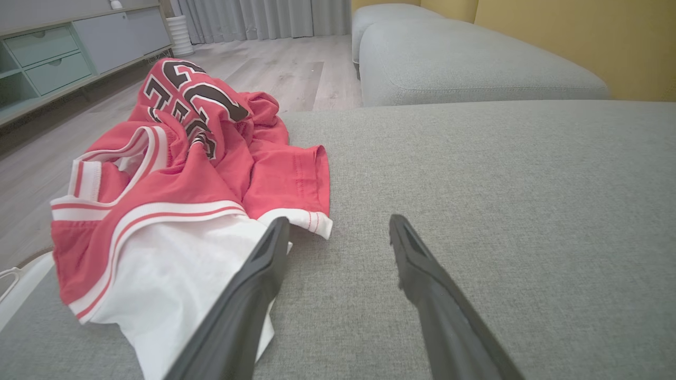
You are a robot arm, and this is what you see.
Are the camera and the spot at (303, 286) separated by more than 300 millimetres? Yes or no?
No
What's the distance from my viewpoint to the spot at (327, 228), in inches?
7.2 inches
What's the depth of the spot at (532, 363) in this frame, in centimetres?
13.8 centimetres
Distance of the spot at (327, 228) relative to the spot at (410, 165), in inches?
5.0 inches
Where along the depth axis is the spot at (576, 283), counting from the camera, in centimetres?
16.4 centimetres
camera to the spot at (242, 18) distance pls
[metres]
3.172 metres
